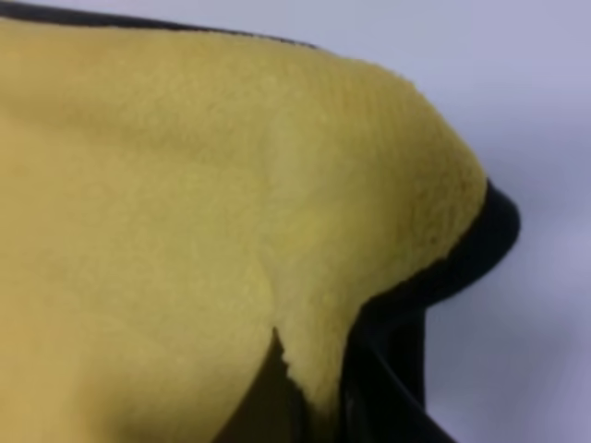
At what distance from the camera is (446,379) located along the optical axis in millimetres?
246

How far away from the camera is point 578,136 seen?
224mm

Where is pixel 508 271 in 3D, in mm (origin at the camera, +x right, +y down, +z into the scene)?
(91, 20, 237)

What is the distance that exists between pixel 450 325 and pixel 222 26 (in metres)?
0.150

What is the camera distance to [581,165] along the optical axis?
230mm

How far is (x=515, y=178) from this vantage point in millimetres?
223

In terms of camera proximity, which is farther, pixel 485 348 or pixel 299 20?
pixel 485 348

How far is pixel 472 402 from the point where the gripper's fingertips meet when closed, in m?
0.164

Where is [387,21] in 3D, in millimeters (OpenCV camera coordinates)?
(32, -68, 188)

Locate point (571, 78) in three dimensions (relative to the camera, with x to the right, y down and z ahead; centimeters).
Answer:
(10.6, -5.6, 21.5)

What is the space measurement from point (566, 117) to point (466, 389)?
0.406ft

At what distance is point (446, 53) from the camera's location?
197 mm

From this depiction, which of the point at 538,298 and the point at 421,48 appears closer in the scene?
the point at 421,48

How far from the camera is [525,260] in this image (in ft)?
0.780

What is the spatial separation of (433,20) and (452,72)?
0.020 meters

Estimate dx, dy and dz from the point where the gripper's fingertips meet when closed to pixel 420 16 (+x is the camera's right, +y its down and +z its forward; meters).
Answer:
(0.039, -0.101, 0.071)

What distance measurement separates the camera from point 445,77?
7.89 inches

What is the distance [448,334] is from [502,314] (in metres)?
0.027

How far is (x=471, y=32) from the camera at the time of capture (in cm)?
19.8

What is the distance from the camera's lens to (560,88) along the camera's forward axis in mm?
215

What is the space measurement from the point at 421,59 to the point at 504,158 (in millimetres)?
54

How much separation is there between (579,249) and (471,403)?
0.083 m

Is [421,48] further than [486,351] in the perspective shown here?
No

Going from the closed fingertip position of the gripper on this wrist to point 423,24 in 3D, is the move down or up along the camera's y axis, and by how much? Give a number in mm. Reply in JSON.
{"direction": "up", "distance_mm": 99}
